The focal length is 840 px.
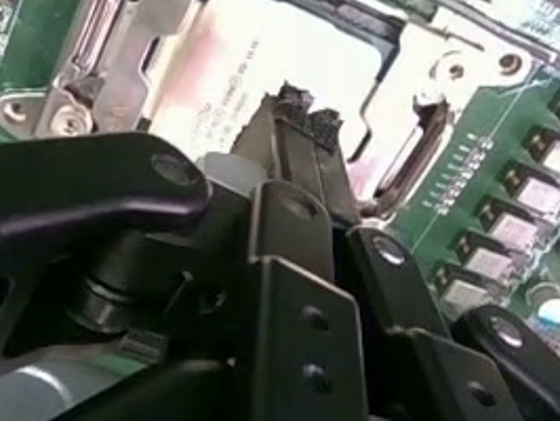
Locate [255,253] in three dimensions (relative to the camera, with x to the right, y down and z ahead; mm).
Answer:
(-3, 5, 104)

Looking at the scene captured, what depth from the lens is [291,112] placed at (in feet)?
0.524

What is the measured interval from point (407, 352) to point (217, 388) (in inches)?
1.04

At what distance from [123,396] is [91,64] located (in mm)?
107

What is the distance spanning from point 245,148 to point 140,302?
0.184ft

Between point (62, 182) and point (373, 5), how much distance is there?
0.094 meters

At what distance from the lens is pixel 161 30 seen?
0.553 ft

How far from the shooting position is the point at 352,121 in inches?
7.15

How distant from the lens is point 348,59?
6.84 inches

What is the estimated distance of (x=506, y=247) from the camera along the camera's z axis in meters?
0.206

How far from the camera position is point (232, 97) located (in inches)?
6.95

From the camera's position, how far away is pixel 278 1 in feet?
0.556

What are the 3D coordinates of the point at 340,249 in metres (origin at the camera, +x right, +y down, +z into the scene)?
(0.009, 0.006, 0.126)

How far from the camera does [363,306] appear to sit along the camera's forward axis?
0.114 metres

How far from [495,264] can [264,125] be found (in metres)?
0.079

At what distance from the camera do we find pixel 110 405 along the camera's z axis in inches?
3.10

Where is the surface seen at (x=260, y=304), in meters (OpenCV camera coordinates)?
(-0.002, 0.010, 0.092)

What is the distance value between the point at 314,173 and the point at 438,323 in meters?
0.037
